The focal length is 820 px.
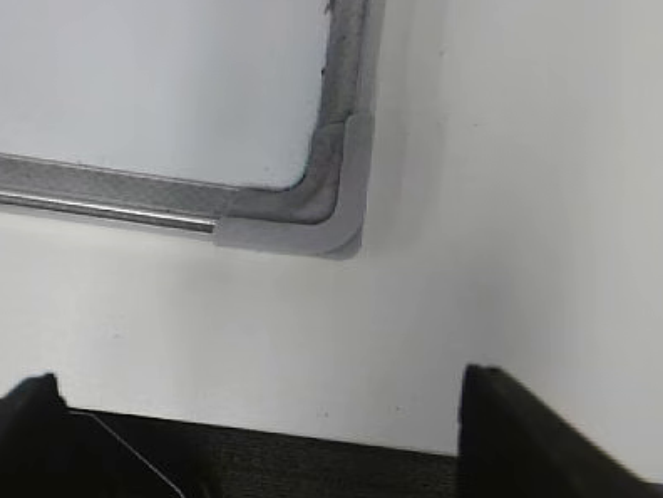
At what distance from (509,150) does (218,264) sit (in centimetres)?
10.6

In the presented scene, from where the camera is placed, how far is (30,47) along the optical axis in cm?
26.8

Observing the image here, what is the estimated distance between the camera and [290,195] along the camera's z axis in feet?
0.868

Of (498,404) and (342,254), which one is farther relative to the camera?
(342,254)

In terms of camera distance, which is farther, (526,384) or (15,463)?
(526,384)

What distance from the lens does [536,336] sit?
28.0 centimetres

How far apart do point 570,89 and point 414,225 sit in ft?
0.235

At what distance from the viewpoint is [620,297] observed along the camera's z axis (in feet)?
0.932

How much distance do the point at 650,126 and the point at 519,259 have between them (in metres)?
0.064

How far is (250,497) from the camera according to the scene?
1.111 metres

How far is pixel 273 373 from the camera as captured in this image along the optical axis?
0.270 m

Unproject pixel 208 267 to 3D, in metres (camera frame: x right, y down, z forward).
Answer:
(-0.041, 0.006, 0.272)

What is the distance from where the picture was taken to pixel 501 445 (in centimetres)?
10.3

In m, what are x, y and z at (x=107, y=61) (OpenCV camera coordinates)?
(-0.074, -0.063, 0.270)

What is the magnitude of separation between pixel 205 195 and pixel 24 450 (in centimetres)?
17.2

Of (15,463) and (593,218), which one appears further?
(593,218)

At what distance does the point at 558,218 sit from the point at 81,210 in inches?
6.26

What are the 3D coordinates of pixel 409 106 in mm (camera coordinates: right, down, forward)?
(26, -49, 284)

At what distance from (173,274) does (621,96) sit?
16.4 cm

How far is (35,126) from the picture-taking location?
0.265 m

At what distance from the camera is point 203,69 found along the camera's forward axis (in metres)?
0.272
